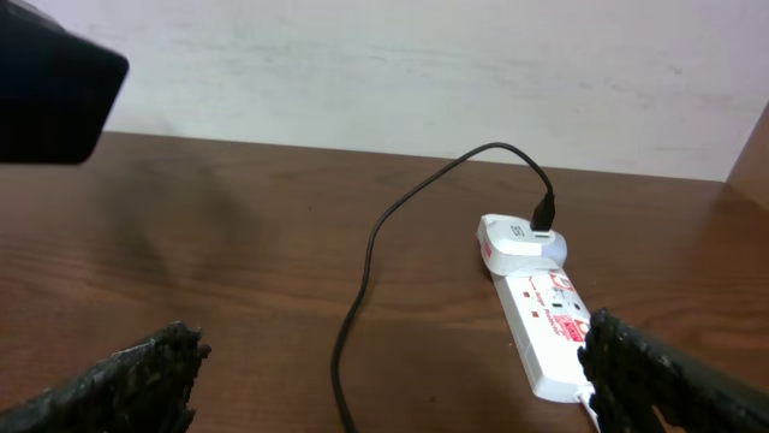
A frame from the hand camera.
Would you need to slide right to line up with the socket located at (547,319)? Answer yes or no.
yes
Would moving the gripper 20 centimetres in its pointing direction leave it still before the socket located at (547,319)? Answer yes or no.
no
